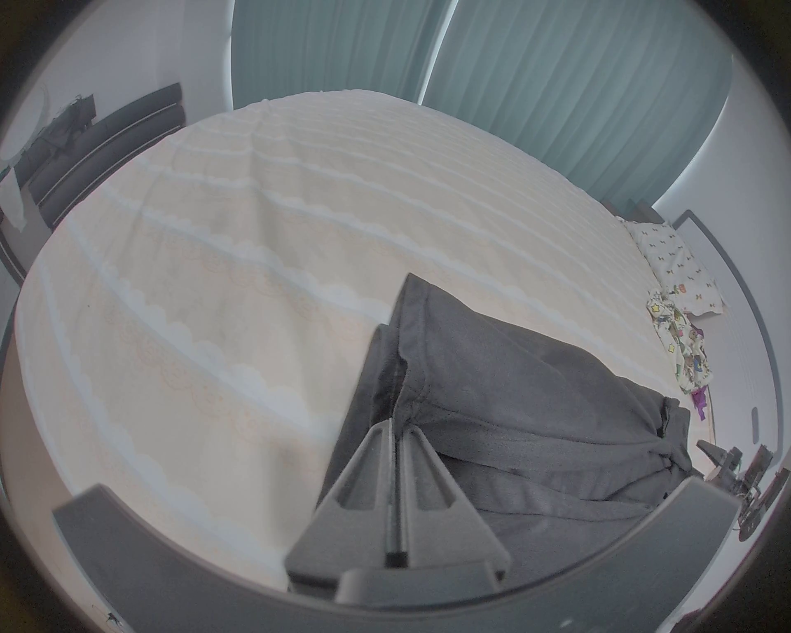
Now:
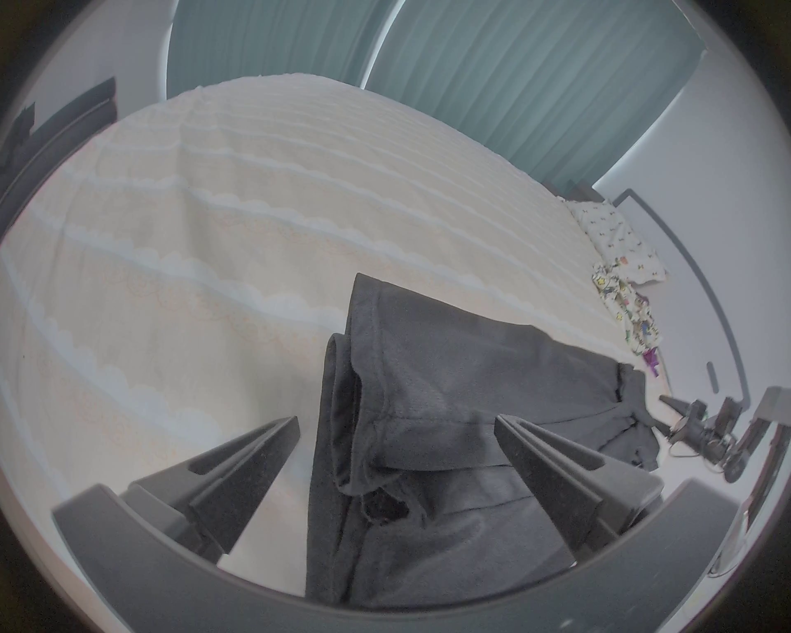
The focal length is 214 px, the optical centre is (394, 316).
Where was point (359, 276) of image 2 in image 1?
[409, 275]
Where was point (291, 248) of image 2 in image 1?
[348, 247]
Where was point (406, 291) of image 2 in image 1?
[447, 293]
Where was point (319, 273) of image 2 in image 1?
[370, 270]
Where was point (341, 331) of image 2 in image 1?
[386, 322]
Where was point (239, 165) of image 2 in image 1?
[306, 173]
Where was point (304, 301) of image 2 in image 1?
[354, 291]
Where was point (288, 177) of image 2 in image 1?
[348, 186]
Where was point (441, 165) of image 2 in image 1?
[494, 179]
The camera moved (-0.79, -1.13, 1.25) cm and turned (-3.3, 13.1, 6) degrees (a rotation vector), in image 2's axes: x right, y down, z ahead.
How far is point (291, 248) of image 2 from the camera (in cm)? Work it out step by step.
Same point in image 1: (348, 247)
Lens distortion: too large to triangulate
Depth: about 13.8 cm
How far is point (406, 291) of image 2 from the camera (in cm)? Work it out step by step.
Same point in image 1: (447, 293)
Lens distortion: small
Corrected for the turn = (447, 293) rotated by (3.3, -13.1, -6) degrees = (394, 278)
Parallax in y = 278 - 291 = -13 px
Pixels from centre = 278 - 316 = -38 px
Depth = (focal length * move down - pixels from centre * move ahead) / parallax = (214 * (-1.13) - (-38) * 1.25) / (-13) = (-241.82 - (-47.5)) / (-13) = -194.32 / (-13) = 14.9 cm
